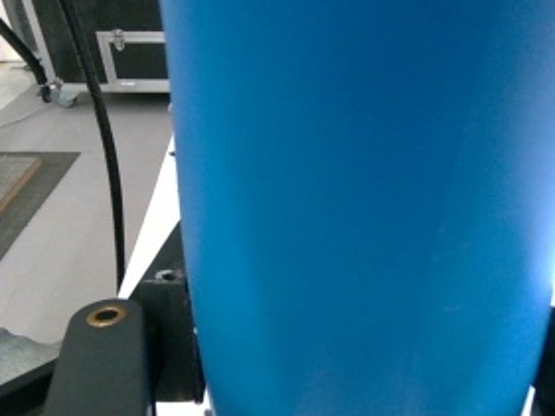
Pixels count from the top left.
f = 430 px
Input: Which lies at a shorter distance from the camera: the spot at pixel (0, 48) or the spot at pixel (56, 111)?
Output: spot at pixel (56, 111)
Input: Which lies at a shorter distance from the camera: the spot at pixel (6, 123) or the spot at pixel (514, 409)?
Output: spot at pixel (514, 409)
Input: Which lies at a shorter distance from the camera: the spot at pixel (151, 10) or the spot at pixel (386, 324)?
Output: spot at pixel (386, 324)
Input: What's the distance from my viewpoint to the spot at pixel (95, 158) in metres? Number only.
Output: 1.67
